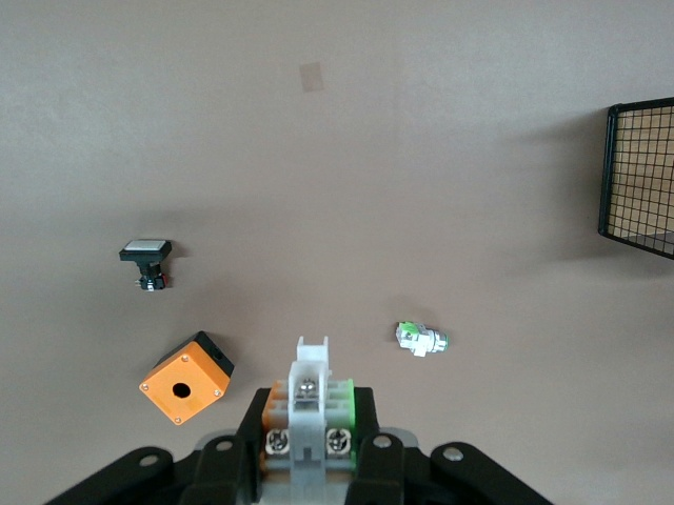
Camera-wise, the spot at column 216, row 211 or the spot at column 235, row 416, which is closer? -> the spot at column 216, row 211
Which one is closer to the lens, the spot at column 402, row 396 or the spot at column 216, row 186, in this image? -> the spot at column 216, row 186
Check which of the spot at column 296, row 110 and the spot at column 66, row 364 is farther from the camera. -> the spot at column 66, row 364
